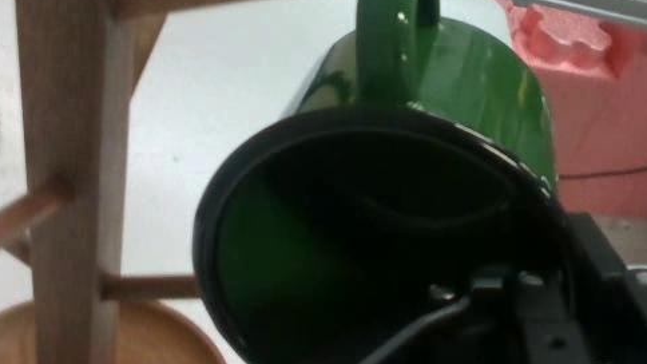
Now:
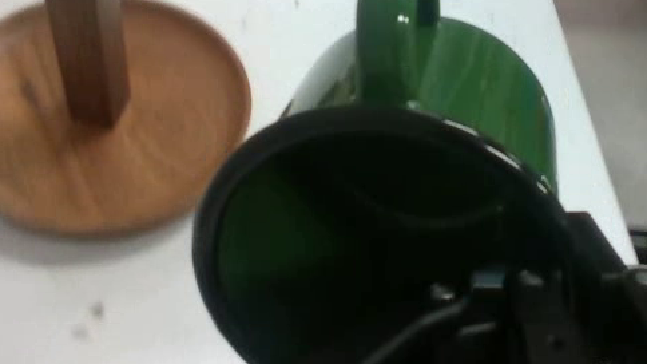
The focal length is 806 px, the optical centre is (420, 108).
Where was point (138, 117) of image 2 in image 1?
out of view
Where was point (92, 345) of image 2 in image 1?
out of view
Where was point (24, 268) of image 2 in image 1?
out of view
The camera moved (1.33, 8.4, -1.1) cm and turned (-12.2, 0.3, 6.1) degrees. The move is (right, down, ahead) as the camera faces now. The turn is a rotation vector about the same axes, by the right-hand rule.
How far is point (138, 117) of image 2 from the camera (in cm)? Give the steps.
Match in image 1: out of view, so can't triangulate
Estimated depth ≈ 40.7 cm
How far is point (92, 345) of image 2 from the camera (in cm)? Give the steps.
Match in image 1: out of view, so can't triangulate
Estimated depth ≈ 35.1 cm
